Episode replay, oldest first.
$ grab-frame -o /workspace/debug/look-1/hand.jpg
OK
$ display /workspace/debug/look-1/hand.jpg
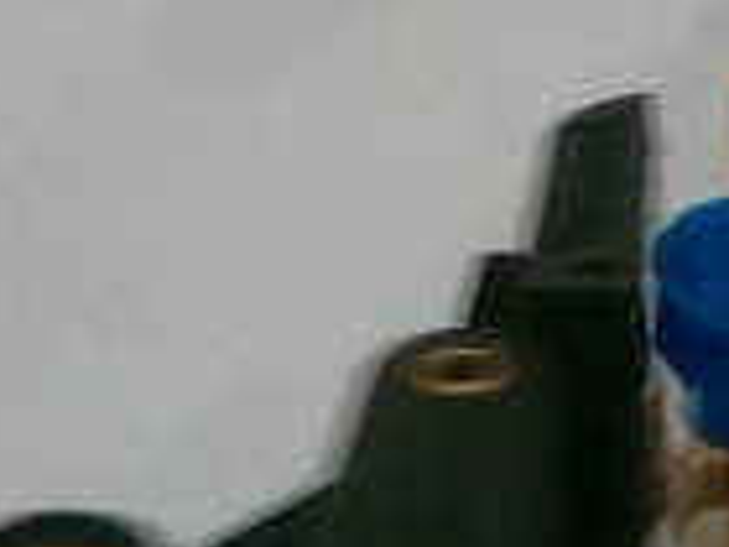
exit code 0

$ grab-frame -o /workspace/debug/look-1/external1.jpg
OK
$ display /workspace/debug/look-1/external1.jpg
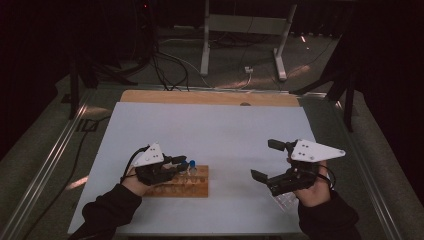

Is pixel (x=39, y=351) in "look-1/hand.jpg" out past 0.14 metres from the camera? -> Yes
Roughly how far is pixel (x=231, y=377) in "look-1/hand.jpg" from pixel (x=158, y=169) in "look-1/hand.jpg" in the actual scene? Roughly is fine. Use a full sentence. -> In the real scene, pixel (x=231, y=377) in "look-1/hand.jpg" and pixel (x=158, y=169) in "look-1/hand.jpg" are separated by 0.07 metres, point to point.
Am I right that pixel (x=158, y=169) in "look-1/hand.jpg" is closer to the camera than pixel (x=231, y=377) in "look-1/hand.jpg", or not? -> No
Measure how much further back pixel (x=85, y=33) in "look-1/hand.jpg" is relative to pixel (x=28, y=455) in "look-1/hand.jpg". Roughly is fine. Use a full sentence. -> The distance from the camera to pixel (x=85, y=33) in "look-1/hand.jpg" exceeds that to pixel (x=28, y=455) in "look-1/hand.jpg" by 0.10 metres.
